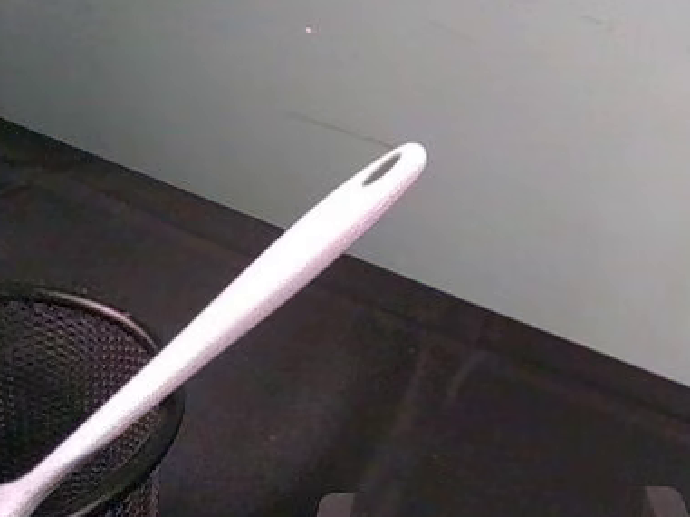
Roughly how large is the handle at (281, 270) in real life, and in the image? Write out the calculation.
Actual size ≈ 13.3 cm
Edge pixels: (36, 485), (422, 147)
Apparent size = √((422 − 36)² + (485 − 147)²) = 513 px
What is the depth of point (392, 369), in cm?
36.2
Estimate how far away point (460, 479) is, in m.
0.32
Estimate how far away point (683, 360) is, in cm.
74.6
